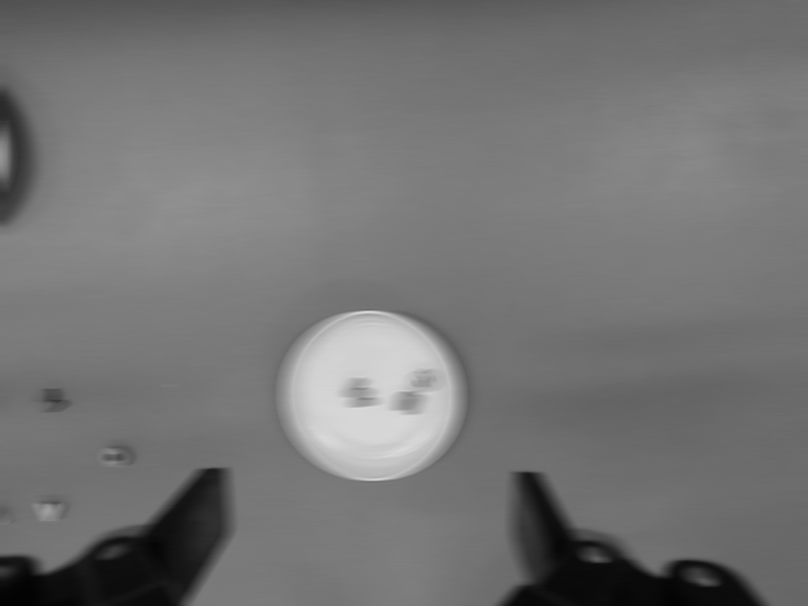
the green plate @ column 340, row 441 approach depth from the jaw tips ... 39.8 cm
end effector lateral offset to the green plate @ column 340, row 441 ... left by 6.4 cm
